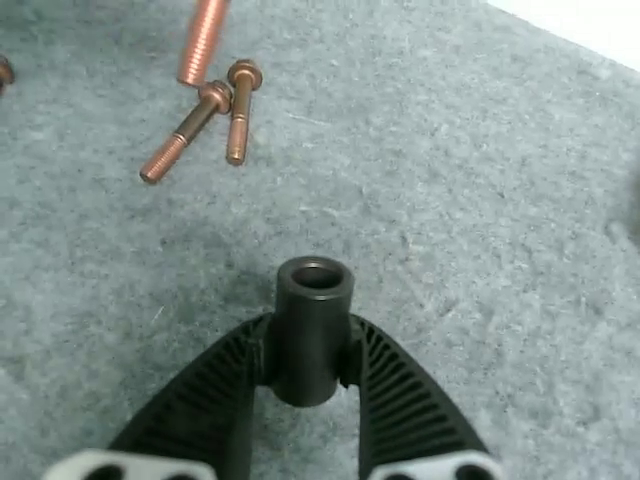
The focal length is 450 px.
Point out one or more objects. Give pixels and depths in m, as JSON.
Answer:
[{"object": "black sleeve", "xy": [314, 295], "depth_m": 0.108}]

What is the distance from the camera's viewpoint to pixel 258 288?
201 mm

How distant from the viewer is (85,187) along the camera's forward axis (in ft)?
0.716

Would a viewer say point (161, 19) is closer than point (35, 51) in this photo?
No

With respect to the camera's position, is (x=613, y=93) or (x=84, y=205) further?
(x=613, y=93)

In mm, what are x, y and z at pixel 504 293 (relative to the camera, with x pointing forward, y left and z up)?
(221, -84, -26)

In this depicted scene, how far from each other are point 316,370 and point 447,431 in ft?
0.134

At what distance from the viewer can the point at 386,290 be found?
211mm

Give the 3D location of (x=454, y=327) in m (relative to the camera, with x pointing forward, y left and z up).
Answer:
(0.205, -0.056, -0.040)

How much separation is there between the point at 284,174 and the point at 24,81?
15.7 cm

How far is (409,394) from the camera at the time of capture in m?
0.095

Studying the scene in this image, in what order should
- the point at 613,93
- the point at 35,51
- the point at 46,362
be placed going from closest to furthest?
the point at 46,362
the point at 35,51
the point at 613,93

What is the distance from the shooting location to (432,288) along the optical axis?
8.50 inches

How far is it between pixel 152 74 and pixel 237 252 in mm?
139

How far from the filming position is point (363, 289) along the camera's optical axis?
0.209 metres

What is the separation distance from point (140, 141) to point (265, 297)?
0.376 feet

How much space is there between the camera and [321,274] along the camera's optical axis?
12.2cm

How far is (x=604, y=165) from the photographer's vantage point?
29.3 cm
